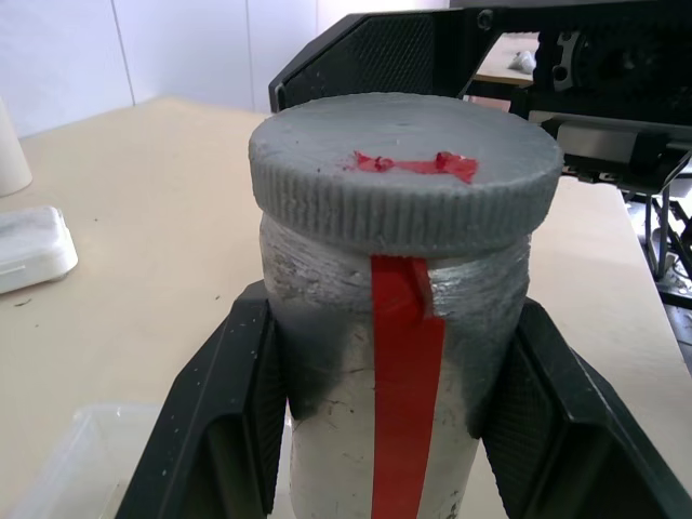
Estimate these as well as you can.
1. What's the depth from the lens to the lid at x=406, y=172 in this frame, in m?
About 0.056m
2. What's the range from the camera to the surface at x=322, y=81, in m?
About 0.092m
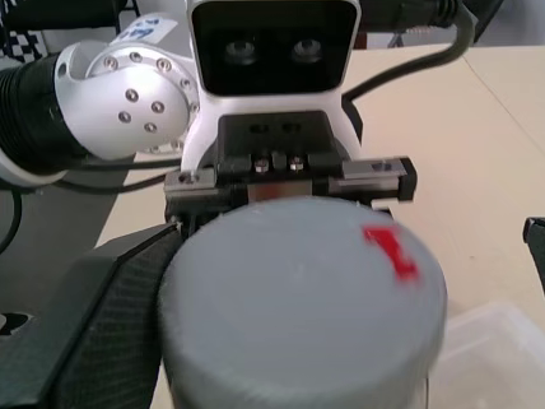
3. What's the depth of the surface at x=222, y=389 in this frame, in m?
About 0.073m
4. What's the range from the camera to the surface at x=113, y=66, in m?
About 0.232m
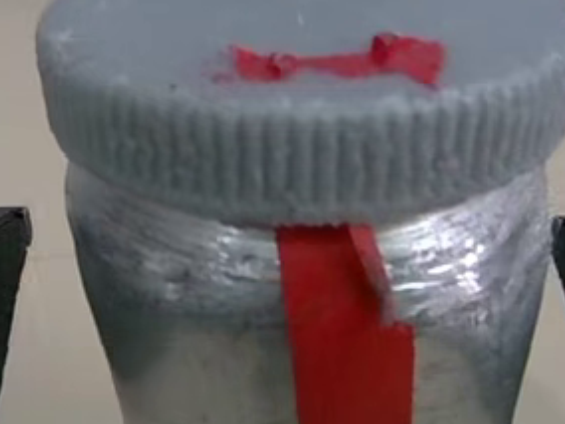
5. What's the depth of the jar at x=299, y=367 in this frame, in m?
About 0.066m
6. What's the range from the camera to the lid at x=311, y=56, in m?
About 0.067m
